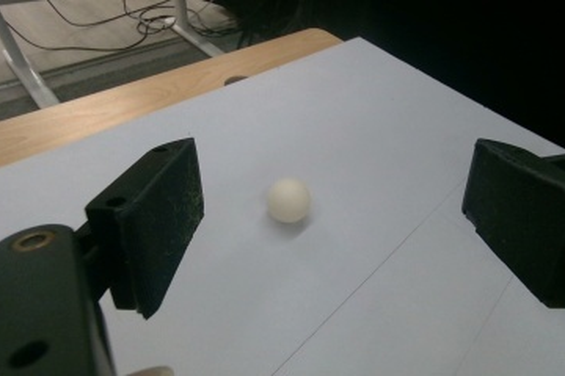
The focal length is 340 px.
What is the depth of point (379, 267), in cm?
30.0
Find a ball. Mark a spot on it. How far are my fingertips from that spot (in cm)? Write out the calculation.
Where the fingertips would meet: at (327, 173), depth ≈ 10.8 cm
Ball: at (289, 198), depth ≈ 29.3 cm
Forward = object depth - fingertip depth = 29.3 - 10.8 = 18.5 cm
Right of the fingertips ≈ -2.4 cm
Down from the fingertips ≈ 1.3 cm
Straight-line distance = sqrt(forward^2 + right^2 + down^2) = sqrt(18.5^2 + (-2.4)^2 + 1.3^2) = 18.7 cm
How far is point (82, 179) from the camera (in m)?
0.316
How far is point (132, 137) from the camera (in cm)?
36.3
